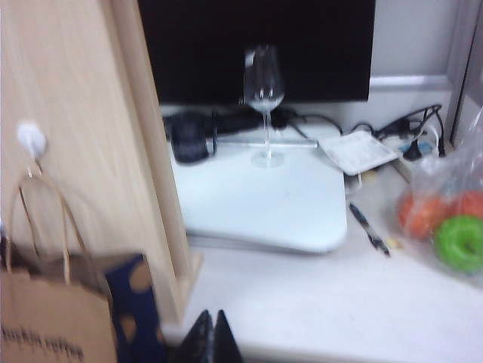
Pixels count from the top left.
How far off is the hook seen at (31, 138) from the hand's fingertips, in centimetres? approx. 32.1 centimetres
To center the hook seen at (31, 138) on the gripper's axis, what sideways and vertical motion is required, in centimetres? left: 20.5 centimetres, down: 5.8 centimetres
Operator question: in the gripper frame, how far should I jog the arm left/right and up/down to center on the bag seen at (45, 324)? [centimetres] left: 20.6 centimetres, down: 23.8 centimetres
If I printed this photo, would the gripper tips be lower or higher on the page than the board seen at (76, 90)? lower
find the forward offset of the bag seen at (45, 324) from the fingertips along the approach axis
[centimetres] approx. 16.4 centimetres
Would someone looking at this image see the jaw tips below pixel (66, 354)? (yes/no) no
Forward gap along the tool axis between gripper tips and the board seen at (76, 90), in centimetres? approx. 24.1 centimetres
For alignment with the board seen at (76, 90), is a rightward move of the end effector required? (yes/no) no
